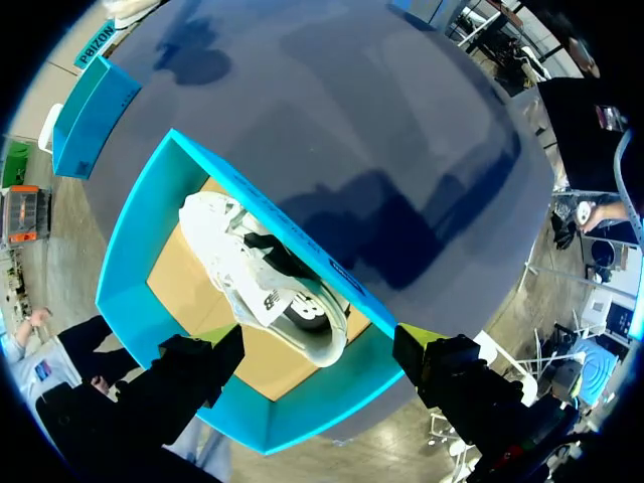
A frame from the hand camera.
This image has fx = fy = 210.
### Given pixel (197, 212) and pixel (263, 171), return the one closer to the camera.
pixel (197, 212)

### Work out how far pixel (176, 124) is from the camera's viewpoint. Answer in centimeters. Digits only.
29.5

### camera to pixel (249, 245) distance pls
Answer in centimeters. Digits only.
23.8

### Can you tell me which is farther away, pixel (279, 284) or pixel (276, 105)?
pixel (276, 105)

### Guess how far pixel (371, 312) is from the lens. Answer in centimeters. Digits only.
18.6

